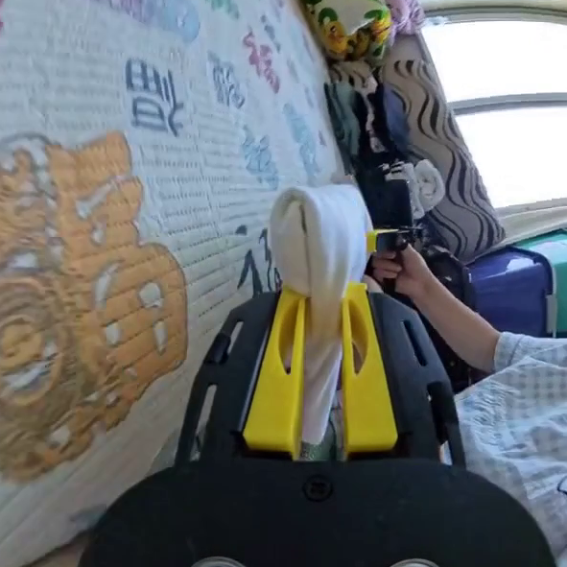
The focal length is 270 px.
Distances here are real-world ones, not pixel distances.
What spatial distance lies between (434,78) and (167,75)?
156.3cm

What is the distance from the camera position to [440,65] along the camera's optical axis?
1.316 meters

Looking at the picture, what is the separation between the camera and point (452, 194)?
1125 mm

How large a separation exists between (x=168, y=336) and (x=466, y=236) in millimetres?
1400

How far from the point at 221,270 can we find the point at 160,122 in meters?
0.157

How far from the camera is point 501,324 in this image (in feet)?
2.969

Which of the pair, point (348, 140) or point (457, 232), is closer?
point (348, 140)

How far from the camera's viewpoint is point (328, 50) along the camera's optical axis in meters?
1.066

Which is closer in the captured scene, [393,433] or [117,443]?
[393,433]

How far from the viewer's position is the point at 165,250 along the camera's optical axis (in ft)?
0.707

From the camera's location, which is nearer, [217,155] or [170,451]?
[170,451]

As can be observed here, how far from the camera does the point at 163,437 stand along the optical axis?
18.3cm

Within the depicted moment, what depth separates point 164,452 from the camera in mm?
183

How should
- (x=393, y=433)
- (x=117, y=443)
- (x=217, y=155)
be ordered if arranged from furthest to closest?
(x=217, y=155), (x=117, y=443), (x=393, y=433)

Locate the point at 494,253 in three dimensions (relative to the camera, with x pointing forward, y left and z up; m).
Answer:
(1.127, -1.099, 0.154)

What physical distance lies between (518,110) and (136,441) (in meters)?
2.443

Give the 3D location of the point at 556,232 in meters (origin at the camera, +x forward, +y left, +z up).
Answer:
(0.976, -1.502, 0.281)

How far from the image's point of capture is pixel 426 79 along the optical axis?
3.463 ft

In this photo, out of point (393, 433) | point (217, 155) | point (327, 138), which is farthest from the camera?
point (327, 138)

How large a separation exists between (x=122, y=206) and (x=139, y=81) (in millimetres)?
125

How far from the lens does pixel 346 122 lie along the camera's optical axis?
2.989 ft

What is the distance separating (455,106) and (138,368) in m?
2.161

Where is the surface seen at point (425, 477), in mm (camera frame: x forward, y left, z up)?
(44, -29, -42)
